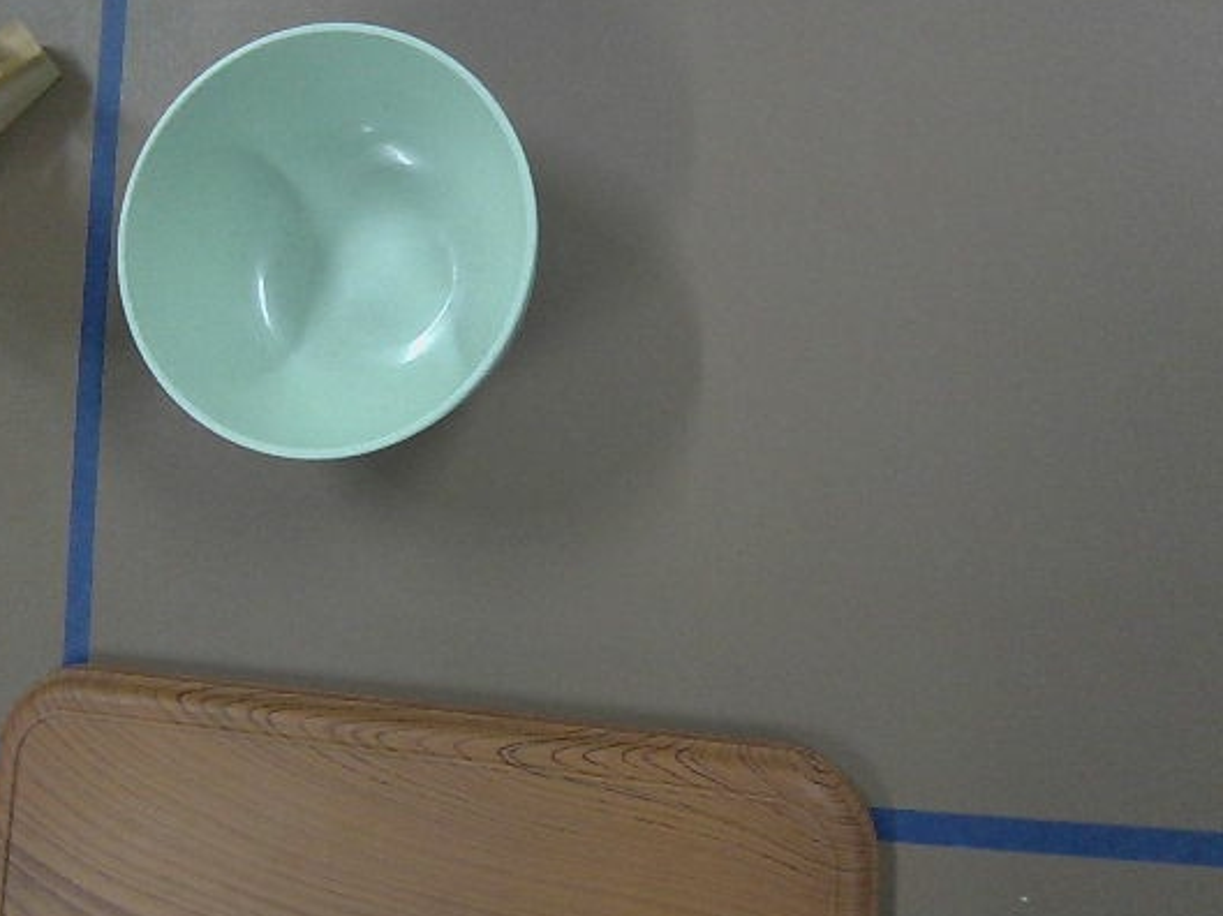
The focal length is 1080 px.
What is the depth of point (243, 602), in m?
0.379
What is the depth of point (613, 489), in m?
0.358
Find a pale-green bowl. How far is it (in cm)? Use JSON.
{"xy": [329, 227], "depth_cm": 38.0}
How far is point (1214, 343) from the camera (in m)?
0.328
